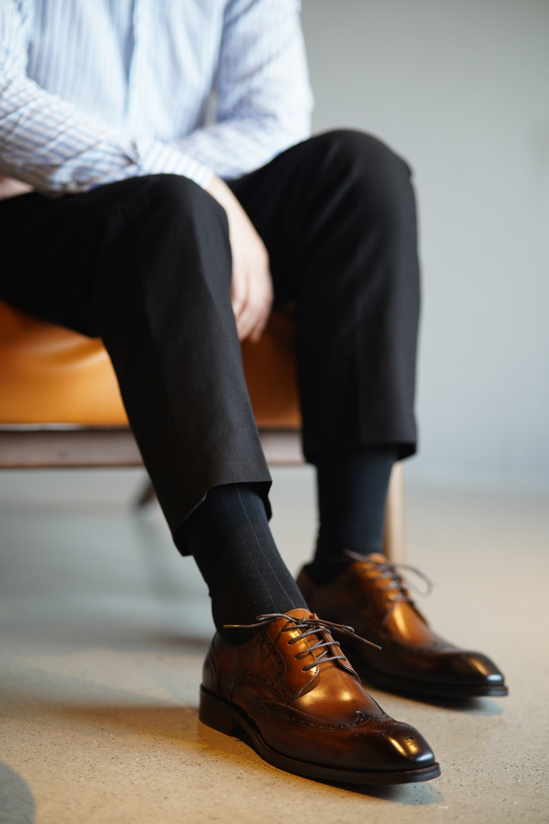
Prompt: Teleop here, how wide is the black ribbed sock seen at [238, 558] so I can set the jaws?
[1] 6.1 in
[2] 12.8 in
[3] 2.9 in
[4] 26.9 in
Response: 3

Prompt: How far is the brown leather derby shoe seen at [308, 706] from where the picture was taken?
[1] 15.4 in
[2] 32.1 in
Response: 2

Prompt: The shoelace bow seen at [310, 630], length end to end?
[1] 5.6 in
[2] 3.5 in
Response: 1

